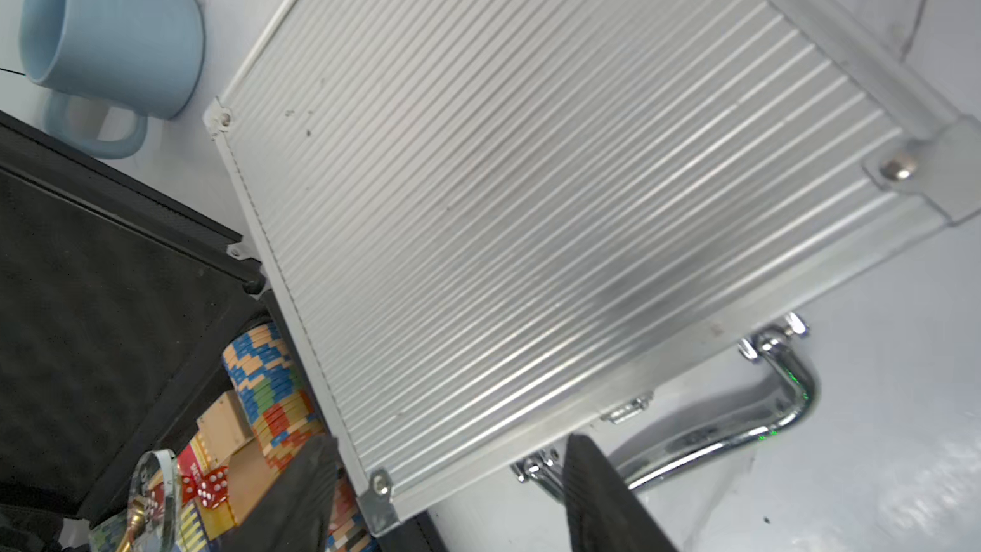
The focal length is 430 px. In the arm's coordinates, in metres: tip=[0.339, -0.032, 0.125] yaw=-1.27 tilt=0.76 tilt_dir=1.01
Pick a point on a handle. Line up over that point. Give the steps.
Handle: at (122, 153)
Where the gripper would land: (536, 395)
Error right in the image: about -0.357 m
Error up in the image: about 0.115 m
Image right, in the arm's axes = (cos(yaw), sin(yaw)) = (cos(-1.27), sin(-1.27)) = (0.296, -0.955)
Image up, in the arm's axes = (-sin(yaw), cos(yaw)) = (0.955, 0.296)
Move = error right * image right + error up * image up = -0.357 * (0.296, -0.955) + 0.115 * (0.955, 0.296) = (0.004, 0.375) m
New position = tip + move = (0.339, -0.032) + (0.004, 0.375) = (0.343, 0.343) m
Length of the move = sqrt(0.004^2 + 0.375^2) = 0.375 m
Already lined up (within 0.02 m)? 0.375 >= 0.02, so no
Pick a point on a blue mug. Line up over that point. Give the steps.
Blue mug: at (110, 26)
Where the gripper would land: (536, 395)
Error right in the image: about -0.291 m
Error up in the image: about 0.181 m
Image right, in the arm's axes = (cos(yaw), sin(yaw)) = (cos(-1.27), sin(-1.27)) = (0.296, -0.955)
Image up, in the arm's axes = (-sin(yaw), cos(yaw)) = (0.955, 0.296)
Move = error right * image right + error up * image up = -0.291 * (0.296, -0.955) + 0.181 * (0.955, 0.296) = (0.087, 0.331) m
New position = tip + move = (0.339, -0.032) + (0.087, 0.331) = (0.426, 0.299) m
Length of the move = sqrt(0.087^2 + 0.331^2) = 0.342 m
Already lined up (within 0.02 m)? 0.342 >= 0.02, so no
